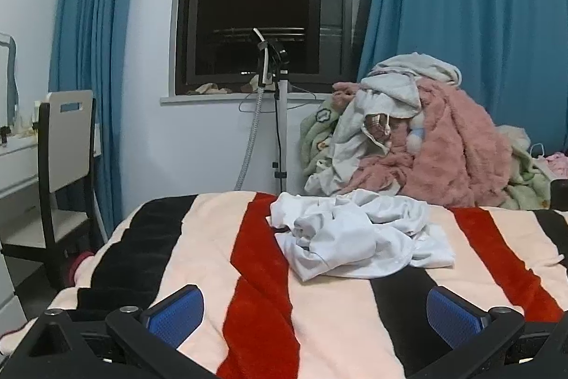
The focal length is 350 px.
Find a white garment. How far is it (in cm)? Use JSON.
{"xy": [360, 233], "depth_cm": 46.5}
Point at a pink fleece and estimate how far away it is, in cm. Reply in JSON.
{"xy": [461, 163], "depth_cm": 115.6}
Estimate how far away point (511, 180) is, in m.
1.301
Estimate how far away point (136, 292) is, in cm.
35.5
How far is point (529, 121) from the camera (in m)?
1.718
